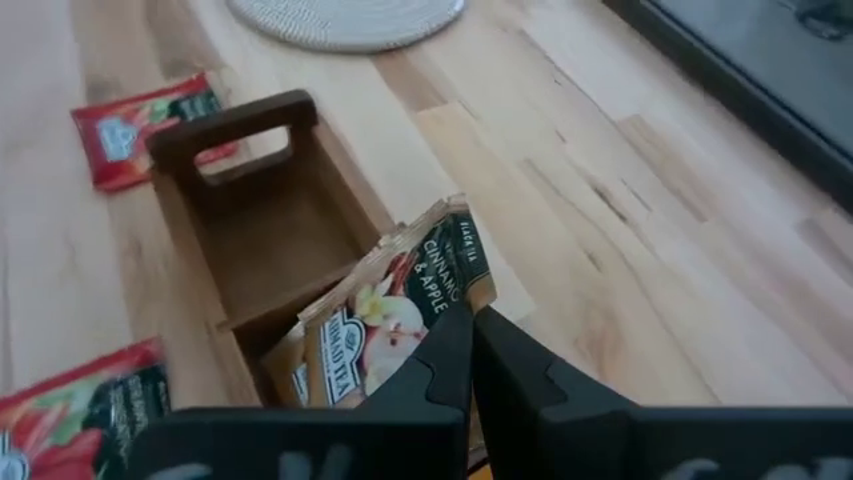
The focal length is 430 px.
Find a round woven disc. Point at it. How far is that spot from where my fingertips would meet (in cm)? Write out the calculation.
Where the fingertips would meet: at (470, 317), depth ≈ 10.9 cm
Round woven disc: at (336, 26), depth ≈ 30.9 cm
Forward = object depth - fingertip depth = 30.9 - 10.9 = 20.0 cm
Right of the fingertips ≈ -7.7 cm
Down from the fingertips ≈ -17.5 cm
Straight-line distance = √(forward² + right² + down²) = √(20.0² + (-7.7)² + (-17.5)²) = 27.7 cm
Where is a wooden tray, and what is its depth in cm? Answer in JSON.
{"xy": [288, 218], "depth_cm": 22.1}
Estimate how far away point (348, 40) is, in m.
0.301
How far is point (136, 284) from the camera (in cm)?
20.0
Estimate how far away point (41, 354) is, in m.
0.179
